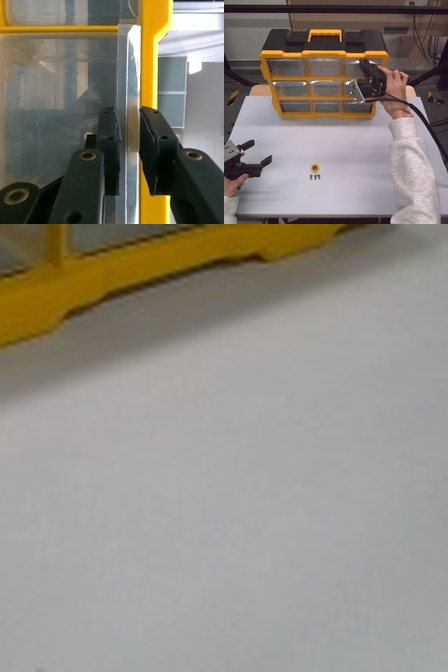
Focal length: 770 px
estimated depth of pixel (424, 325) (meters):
0.384
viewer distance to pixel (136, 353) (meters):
0.326
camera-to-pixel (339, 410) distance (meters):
0.314
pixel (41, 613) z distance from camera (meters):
0.211
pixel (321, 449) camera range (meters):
0.292
